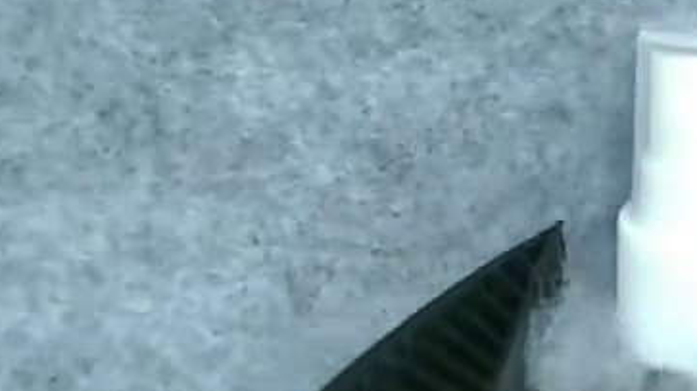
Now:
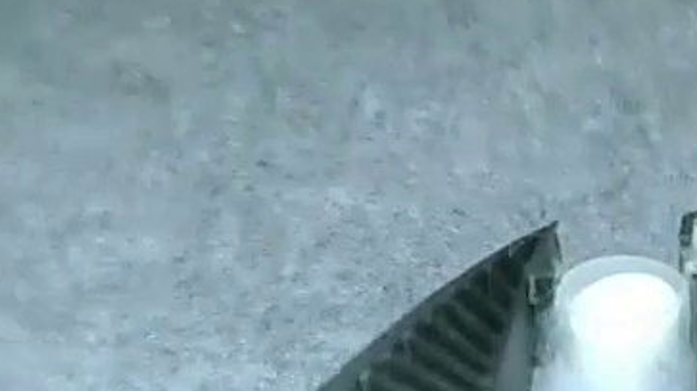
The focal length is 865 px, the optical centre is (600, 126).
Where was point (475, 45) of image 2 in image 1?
out of view
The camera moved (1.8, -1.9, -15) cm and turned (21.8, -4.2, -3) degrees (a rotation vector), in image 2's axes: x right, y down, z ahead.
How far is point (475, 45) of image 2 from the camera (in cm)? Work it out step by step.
In image 1: out of view, so can't triangulate
Depth by eye ≈ 26.1 cm
